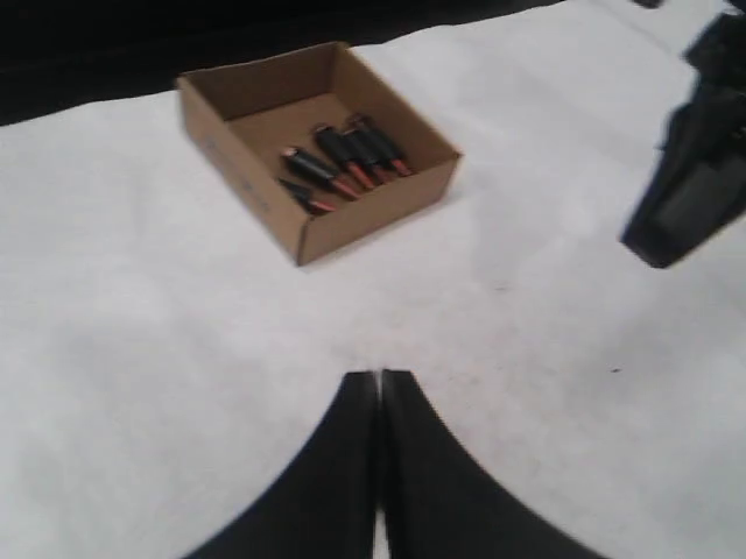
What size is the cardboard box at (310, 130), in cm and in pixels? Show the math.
True size: about 16.0 cm
Opposite edges: (252, 62), (390, 222)
Apparent size = sqrt((390 - 252)^2 + (222 - 62)^2) = 211 px
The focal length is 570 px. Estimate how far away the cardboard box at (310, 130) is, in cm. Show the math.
Distance = focal length * true size / apparent size = 570 * 16.0 / 211 = 43.2 cm
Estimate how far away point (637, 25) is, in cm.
71.6
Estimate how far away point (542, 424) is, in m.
0.36
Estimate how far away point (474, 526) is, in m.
0.07
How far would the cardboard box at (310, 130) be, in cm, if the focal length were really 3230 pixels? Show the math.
Distance = focal length * true size / apparent size = 3230 * 16.0 / 211 = 244.9 cm
